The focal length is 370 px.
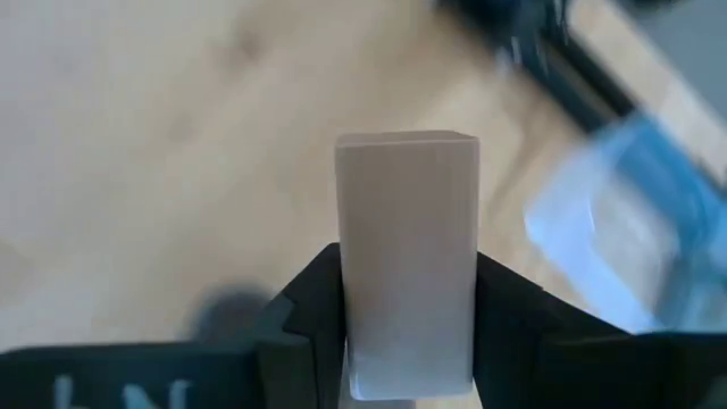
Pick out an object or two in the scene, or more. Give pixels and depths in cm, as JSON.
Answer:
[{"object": "tan block", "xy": [407, 216], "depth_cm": 8.1}]

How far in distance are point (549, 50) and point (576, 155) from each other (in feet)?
0.388

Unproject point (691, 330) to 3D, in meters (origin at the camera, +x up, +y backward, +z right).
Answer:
(-0.125, -0.355, 0.320)

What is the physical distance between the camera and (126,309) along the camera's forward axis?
0.246 meters

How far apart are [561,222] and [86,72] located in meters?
0.399

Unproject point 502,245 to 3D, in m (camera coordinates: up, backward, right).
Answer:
(-0.042, -0.355, 0.135)

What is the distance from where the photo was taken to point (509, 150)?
37.8 centimetres

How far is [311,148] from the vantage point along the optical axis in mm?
309

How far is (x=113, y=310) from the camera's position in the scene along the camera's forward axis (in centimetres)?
24.3

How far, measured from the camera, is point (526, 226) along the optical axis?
0.367 meters

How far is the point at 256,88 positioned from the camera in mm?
302

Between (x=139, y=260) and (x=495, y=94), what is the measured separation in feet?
1.171

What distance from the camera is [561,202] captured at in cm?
33.6

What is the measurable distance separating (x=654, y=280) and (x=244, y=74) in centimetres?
48.1

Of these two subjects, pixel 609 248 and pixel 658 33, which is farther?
pixel 658 33

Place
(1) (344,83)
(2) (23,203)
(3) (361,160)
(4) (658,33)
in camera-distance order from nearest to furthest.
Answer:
(3) (361,160) < (2) (23,203) < (1) (344,83) < (4) (658,33)

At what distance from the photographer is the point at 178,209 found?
10.53 inches

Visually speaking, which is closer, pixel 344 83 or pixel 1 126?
pixel 1 126
